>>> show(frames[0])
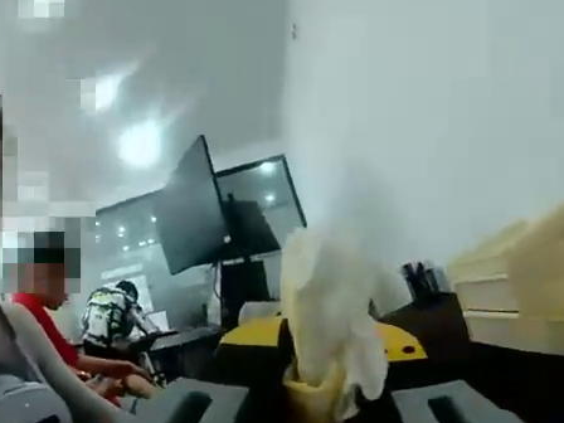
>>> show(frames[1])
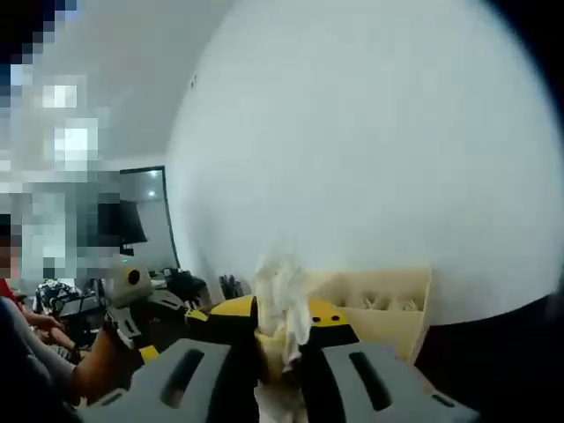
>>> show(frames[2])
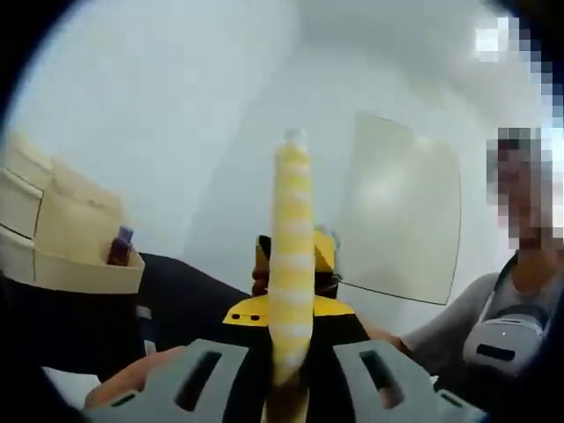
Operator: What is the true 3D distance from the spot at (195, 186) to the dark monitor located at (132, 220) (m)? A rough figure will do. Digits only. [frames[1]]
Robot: 0.6
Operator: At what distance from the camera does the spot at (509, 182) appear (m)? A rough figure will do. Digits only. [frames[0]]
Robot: 0.4
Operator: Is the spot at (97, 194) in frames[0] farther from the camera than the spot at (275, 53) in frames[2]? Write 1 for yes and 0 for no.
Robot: 1
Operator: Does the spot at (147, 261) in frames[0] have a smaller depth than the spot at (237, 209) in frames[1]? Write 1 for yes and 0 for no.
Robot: 0
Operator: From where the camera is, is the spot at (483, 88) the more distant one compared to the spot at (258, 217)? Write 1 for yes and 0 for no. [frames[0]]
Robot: 0
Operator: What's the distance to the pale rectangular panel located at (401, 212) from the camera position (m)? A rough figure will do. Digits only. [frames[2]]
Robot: 0.6
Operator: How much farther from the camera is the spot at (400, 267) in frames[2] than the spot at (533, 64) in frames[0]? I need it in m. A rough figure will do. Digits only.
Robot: 0.3
